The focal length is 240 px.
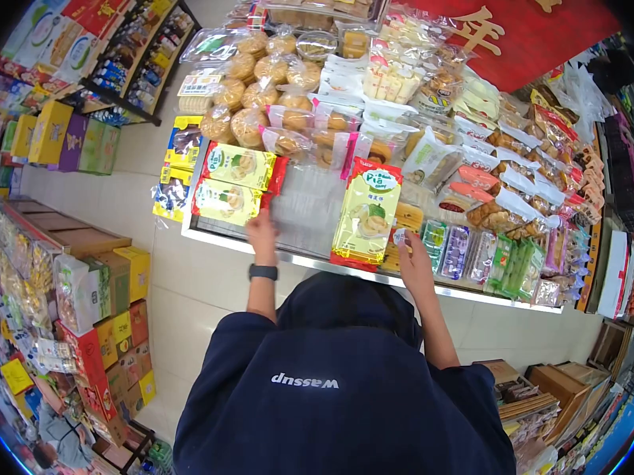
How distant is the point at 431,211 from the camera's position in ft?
2.34

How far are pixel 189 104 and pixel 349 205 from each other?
609 mm

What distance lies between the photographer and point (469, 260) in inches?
26.29

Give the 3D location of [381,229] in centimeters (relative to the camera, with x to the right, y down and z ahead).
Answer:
(13.7, -1.8, 50.4)

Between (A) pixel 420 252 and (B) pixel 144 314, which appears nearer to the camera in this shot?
(A) pixel 420 252

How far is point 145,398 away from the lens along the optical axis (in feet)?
4.11

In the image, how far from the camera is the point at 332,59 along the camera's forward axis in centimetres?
53.2

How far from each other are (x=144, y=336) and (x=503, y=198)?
2272 mm

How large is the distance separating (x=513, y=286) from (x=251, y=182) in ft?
2.89

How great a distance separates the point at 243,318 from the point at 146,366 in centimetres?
181.3

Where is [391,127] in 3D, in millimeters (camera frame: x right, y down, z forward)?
(179, -263, 521)

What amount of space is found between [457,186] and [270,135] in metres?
0.50

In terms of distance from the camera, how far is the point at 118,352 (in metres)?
1.08

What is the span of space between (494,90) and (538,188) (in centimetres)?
34.0

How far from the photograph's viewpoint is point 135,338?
51.62 inches

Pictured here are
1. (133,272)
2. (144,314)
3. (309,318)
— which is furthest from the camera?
(144,314)

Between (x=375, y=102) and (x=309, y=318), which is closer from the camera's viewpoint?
(x=309, y=318)

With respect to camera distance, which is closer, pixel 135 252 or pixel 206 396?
pixel 206 396

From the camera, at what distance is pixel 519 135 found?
0.48 m

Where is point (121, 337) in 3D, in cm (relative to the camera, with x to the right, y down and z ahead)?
(-132.1, 66.4, 113.3)

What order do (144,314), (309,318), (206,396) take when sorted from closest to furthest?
(206,396), (309,318), (144,314)

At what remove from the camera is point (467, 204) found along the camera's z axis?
0.63 metres

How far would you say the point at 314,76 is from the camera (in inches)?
21.50
